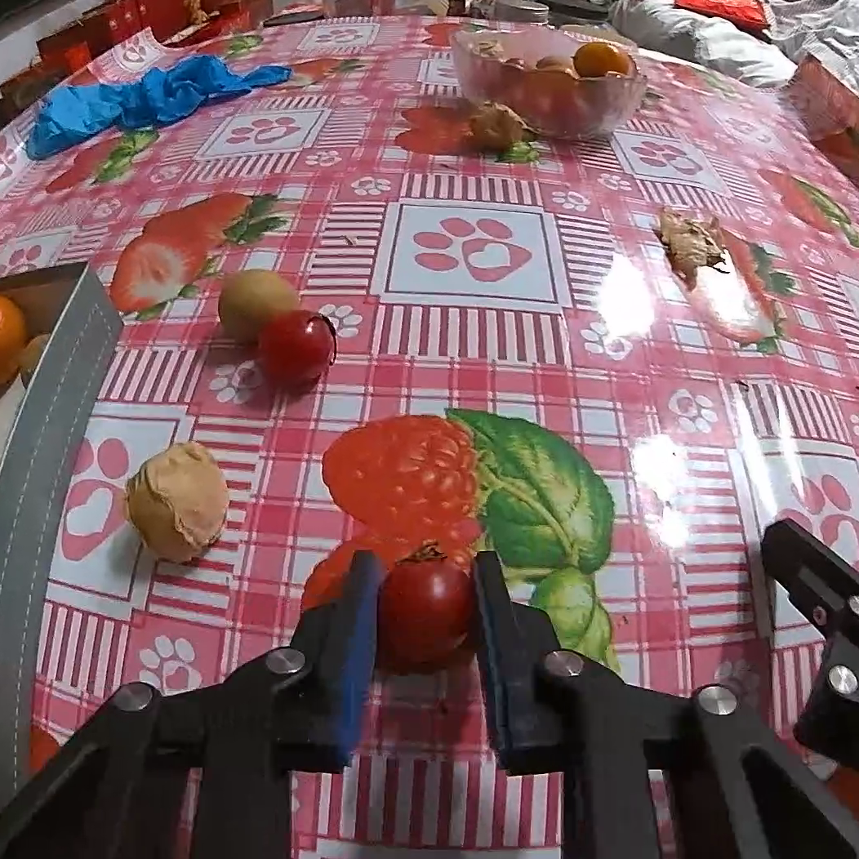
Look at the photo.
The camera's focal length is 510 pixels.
Someone directly behind the camera, looking where it looks, wants to face the tan fruit @ <251, 297>. Should they turn left or right?
Left
Is the tan fruit @ <251, 297> lost if only the right half of the frame is kept?
Yes
